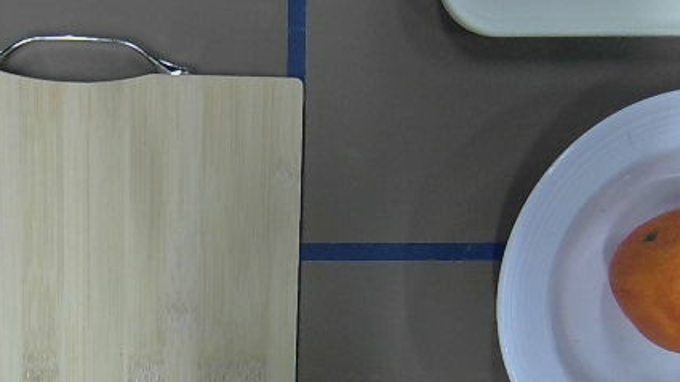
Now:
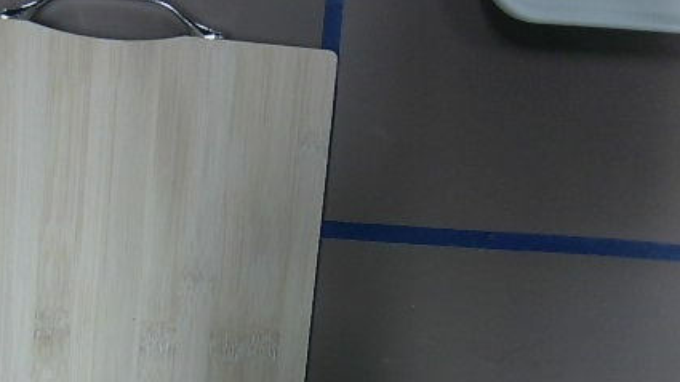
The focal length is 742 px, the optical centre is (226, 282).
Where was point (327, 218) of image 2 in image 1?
[304, 241]
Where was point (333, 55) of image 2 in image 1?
[299, 82]
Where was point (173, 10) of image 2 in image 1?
[138, 49]
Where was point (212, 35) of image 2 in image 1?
[178, 71]
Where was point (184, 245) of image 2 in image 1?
[166, 278]
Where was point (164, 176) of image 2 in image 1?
[140, 212]
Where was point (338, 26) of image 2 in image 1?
[302, 52]
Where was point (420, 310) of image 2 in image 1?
[403, 326]
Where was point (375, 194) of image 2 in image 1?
[351, 214]
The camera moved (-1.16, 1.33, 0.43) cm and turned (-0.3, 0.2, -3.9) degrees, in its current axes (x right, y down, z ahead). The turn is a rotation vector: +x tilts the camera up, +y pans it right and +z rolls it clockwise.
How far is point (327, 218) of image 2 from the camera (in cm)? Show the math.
Match in image 1: (304, 241)
Lens distortion: small
Without the rotation = (304, 241) rotated by (0.3, -0.2, 3.9) degrees = (304, 242)
Disparity in y = 242 - 218 = 24 px
Pixels from centre = 242 - 282 = -40 px
Depth = (focal length * move down - pixels from centre * move ahead) / disparity = (742 * 1.33 - (-40) * 0.43) / 24 = (986.86 - (-17.2)) / 24 = 1004.06 / 24 = 41.8 cm
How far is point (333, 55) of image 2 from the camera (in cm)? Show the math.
Match in image 1: (299, 82)
Lens distortion: small
Without the rotation = (299, 82) rotated by (0.3, -0.2, 3.9) degrees = (310, 83)
Disparity in y = 83 - 55 = 28 px
Pixels from centre = 83 - 282 = -199 px
Depth = (focal length * move down - pixels from centre * move ahead) / disparity = (742 * 1.33 - (-199) * 0.43) / 28 = (986.86 - (-85.57)) / 28 = 1072.43 / 28 = 38.3 cm
